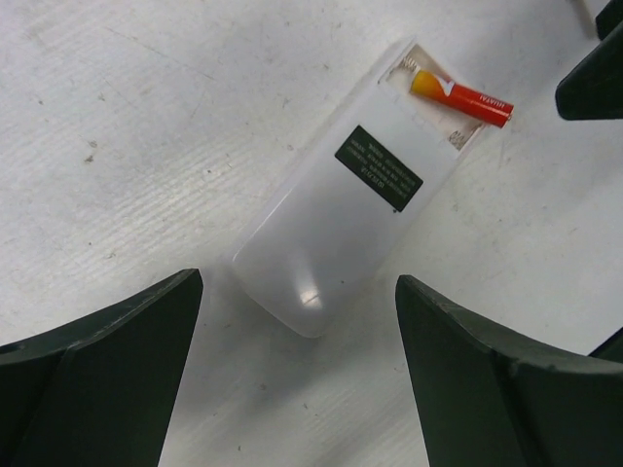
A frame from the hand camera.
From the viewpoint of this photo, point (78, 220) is 6.1in away.
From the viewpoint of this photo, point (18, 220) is 6.0in away.
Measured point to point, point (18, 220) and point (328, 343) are 5.5in apart.
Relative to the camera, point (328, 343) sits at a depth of 6.9in.
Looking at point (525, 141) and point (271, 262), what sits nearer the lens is point (271, 262).
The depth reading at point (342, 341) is 6.9in.
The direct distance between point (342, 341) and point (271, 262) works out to 2.1in.
